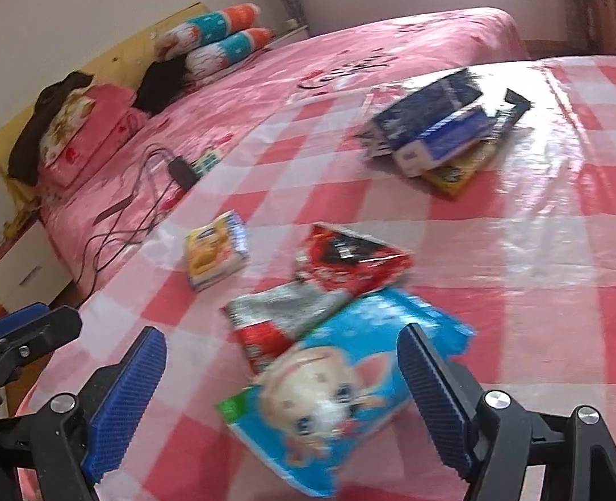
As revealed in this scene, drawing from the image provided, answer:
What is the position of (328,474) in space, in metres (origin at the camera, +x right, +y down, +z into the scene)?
(0.009, 0.087, 0.116)

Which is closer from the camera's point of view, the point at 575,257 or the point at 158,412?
the point at 575,257

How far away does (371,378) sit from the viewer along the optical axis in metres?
0.14

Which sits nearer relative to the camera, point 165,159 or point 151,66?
point 165,159

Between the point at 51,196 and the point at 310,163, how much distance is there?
1676 mm

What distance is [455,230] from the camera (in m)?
0.21

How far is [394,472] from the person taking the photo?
0.13m

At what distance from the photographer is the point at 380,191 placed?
27.8cm

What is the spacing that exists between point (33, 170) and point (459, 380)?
75.99 inches

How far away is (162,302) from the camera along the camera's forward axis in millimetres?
283

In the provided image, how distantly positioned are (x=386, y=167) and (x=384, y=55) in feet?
2.65

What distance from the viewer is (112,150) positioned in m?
1.51

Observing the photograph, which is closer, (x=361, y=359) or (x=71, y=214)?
(x=361, y=359)

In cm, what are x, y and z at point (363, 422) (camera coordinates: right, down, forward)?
(2.3, 6.7, 12.5)

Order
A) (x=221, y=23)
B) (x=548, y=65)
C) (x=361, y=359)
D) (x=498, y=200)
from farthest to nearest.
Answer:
(x=221, y=23), (x=548, y=65), (x=498, y=200), (x=361, y=359)

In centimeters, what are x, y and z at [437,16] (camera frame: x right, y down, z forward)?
(58.5, -100.8, 120.3)

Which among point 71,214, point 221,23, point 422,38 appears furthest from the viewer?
point 221,23

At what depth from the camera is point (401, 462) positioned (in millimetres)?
128

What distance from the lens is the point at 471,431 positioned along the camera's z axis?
0.07 m

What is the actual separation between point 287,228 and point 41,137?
67.29 inches

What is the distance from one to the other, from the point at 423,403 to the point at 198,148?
966 millimetres

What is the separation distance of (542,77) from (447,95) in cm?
17.6

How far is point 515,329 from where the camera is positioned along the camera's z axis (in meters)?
0.15
